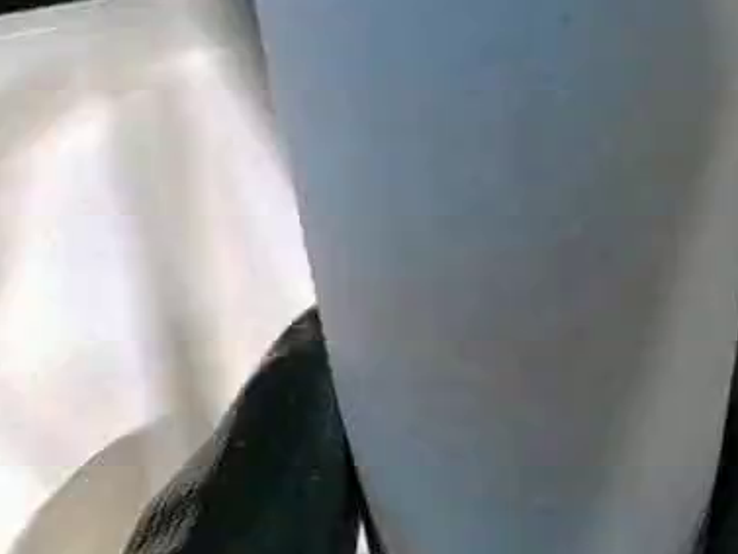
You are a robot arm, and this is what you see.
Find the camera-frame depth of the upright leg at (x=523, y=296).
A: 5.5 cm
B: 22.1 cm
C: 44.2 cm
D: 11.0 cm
A
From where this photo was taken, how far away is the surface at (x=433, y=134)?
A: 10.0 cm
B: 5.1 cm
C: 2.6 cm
B
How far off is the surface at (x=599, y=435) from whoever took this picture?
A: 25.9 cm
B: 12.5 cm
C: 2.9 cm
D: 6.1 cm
D
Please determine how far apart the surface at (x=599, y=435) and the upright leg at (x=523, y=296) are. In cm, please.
1.5 cm.
